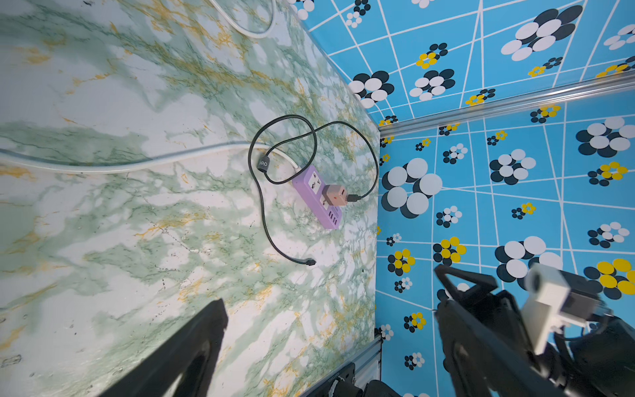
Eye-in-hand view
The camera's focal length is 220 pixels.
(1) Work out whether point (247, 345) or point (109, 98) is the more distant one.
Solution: point (247, 345)
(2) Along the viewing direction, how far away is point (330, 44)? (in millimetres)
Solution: 594
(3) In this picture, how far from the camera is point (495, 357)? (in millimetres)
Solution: 64
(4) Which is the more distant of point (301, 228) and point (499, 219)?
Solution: point (499, 219)
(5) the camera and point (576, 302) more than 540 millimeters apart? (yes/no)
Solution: No.
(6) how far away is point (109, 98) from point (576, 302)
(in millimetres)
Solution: 503
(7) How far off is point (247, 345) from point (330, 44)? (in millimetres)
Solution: 649
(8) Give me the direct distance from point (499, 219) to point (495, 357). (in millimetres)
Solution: 803
